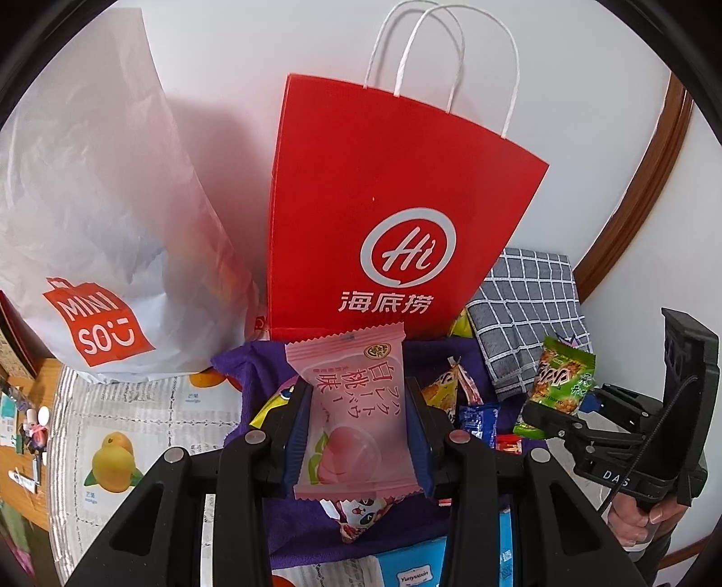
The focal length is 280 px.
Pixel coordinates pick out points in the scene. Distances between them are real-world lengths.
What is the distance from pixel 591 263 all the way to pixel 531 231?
0.267 metres

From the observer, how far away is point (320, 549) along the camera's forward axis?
0.514 feet

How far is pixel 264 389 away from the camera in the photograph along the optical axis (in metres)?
0.250

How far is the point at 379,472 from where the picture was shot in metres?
0.093

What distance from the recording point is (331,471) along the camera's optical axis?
0.093 meters

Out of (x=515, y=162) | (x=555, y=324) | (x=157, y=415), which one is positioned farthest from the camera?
(x=555, y=324)

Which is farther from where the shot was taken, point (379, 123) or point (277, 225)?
point (277, 225)

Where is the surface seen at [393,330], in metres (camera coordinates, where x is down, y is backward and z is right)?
(0.008, -0.124, 0.016)

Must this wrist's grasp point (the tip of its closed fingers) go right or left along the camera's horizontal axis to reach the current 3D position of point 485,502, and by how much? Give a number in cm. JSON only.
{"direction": "right", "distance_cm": 2.9}

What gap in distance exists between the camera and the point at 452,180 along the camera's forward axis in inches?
6.96

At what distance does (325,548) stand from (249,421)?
0.125m

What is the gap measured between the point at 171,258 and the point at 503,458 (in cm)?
19.4

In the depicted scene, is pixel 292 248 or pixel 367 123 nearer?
pixel 367 123

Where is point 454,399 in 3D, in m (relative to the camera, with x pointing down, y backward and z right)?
(0.087, -0.260, 0.099)

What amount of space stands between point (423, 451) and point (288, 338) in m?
0.223

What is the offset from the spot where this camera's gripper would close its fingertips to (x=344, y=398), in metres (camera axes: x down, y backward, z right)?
(-0.001, 0.023, -0.005)

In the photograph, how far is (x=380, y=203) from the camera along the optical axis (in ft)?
0.595

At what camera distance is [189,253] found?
0.163m

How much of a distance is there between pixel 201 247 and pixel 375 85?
0.689 ft

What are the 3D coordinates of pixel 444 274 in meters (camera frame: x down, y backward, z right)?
(-0.037, -0.252, 0.082)

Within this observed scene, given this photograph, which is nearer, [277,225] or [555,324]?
[277,225]

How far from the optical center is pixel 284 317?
0.839 ft

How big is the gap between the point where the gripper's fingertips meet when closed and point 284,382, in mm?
162

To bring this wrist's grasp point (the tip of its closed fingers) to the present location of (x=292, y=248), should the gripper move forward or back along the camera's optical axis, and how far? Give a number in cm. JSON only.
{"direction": "forward", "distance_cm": 6.6}

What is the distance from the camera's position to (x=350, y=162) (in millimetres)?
154

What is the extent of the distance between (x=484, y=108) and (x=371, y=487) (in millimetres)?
353

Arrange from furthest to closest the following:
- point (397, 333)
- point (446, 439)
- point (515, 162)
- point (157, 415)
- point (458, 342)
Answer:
point (458, 342) > point (157, 415) > point (515, 162) > point (397, 333) > point (446, 439)
